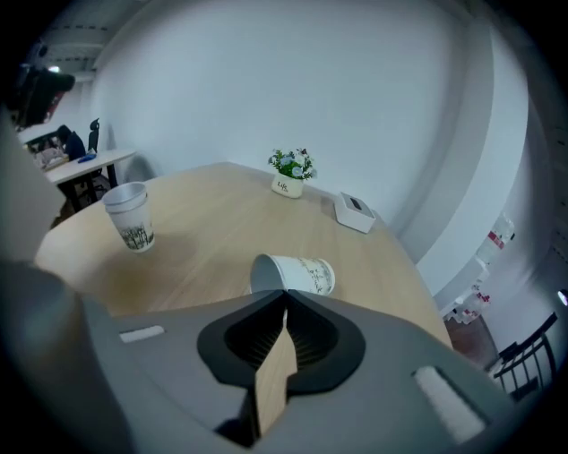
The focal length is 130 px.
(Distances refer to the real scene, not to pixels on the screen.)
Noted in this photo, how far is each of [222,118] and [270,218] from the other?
772 millimetres

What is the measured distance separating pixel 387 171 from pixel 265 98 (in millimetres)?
766

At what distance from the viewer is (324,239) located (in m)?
0.351

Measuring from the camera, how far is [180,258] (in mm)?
195

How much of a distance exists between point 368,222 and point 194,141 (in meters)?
1.147

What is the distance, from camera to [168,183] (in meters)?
0.389

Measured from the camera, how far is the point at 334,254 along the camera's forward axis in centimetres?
31.0

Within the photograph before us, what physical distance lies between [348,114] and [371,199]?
47.7cm

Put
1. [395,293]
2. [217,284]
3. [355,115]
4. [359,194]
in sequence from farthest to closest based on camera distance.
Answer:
[359,194]
[355,115]
[395,293]
[217,284]

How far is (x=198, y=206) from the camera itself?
1.068 ft

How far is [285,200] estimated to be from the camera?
1.627ft

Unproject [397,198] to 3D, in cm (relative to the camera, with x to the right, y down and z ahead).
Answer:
(66.5, -16.6, 64.7)

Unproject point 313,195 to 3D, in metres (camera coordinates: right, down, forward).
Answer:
(0.139, -0.150, 0.627)

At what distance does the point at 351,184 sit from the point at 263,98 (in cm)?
67.4

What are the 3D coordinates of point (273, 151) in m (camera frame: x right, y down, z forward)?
(-0.059, -0.424, 0.702)

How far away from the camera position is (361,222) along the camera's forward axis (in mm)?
421

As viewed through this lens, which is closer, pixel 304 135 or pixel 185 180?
pixel 185 180

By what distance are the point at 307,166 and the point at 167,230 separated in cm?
45.4

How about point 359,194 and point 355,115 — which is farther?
point 359,194

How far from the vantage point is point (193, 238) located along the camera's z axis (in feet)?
0.782

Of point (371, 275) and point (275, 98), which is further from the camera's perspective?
point (275, 98)

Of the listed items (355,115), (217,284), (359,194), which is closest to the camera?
(217,284)

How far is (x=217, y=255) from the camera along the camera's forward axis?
225 mm
